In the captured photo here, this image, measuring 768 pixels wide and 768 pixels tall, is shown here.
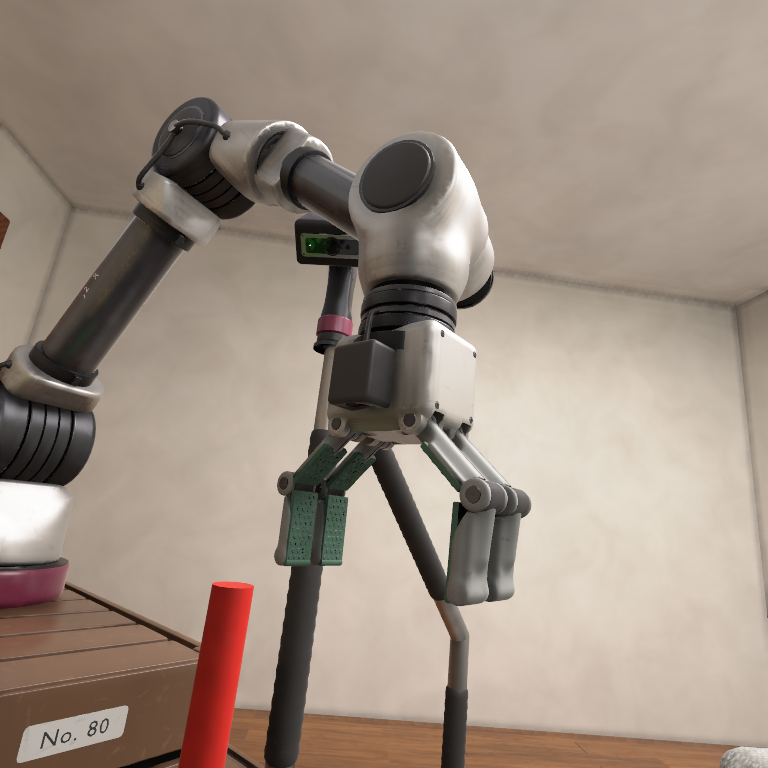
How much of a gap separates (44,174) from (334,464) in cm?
333.2

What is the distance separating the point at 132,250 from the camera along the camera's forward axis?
0.575 meters

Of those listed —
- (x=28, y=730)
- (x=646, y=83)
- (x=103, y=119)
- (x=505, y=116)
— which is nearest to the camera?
(x=28, y=730)

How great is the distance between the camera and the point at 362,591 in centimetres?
263.5

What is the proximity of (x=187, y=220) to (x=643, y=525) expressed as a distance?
3124mm

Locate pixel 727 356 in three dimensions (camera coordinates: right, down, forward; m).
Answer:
(2.339, -0.187, 3.267)

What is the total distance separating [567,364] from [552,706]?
196.3cm

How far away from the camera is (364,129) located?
218.0cm

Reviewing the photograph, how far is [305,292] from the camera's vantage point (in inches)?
120.28

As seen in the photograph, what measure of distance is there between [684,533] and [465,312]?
190.1cm

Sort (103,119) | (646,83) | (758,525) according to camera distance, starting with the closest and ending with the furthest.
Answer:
(646,83), (103,119), (758,525)

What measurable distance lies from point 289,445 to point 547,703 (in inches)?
78.38

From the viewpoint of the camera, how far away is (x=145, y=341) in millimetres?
2863

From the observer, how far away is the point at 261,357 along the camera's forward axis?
291.4 centimetres

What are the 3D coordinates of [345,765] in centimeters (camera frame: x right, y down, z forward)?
(-15.9, 158.0, 198.7)

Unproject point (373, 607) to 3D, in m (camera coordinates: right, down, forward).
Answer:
(-0.057, 1.220, 2.620)

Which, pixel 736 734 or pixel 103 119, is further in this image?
pixel 736 734

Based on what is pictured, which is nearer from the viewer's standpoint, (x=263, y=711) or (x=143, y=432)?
(x=263, y=711)

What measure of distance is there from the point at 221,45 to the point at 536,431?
2514 millimetres

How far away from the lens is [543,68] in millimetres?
1806

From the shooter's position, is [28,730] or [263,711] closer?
[28,730]

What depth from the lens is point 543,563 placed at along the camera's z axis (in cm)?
277.8

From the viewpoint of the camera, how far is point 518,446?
2944 millimetres
